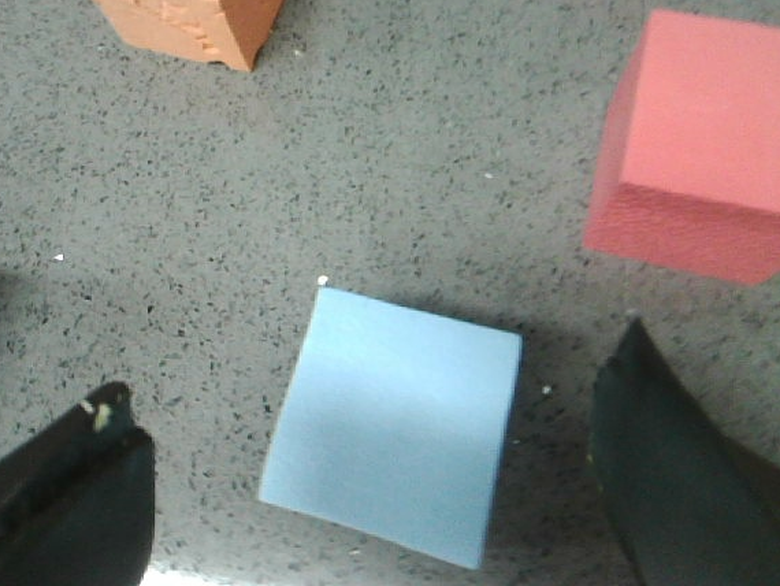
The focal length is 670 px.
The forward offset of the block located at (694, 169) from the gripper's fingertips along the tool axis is 8.8 centimeters.
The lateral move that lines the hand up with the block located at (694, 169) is 9.2 centimeters to the right.
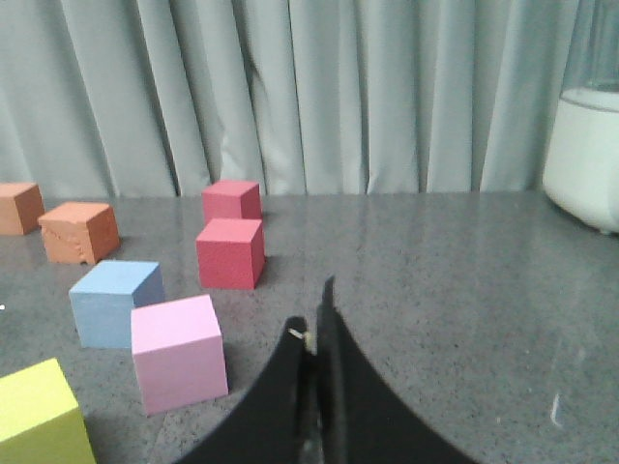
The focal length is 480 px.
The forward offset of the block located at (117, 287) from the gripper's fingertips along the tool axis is 27.4 centimeters.
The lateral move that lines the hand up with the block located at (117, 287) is 17.1 centimeters to the left.
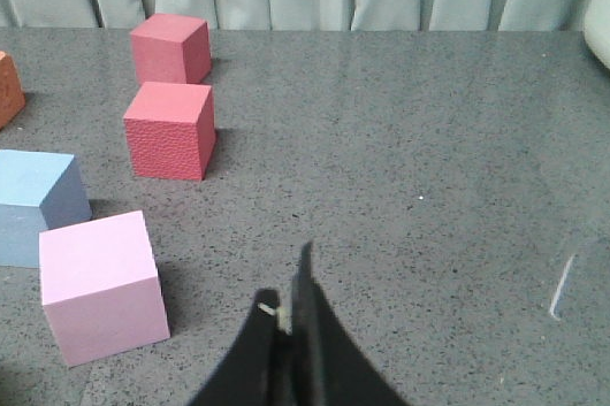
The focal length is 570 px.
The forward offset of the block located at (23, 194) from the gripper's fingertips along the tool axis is 25.2 centimeters.
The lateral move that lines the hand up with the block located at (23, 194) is 17.6 centimeters to the left.
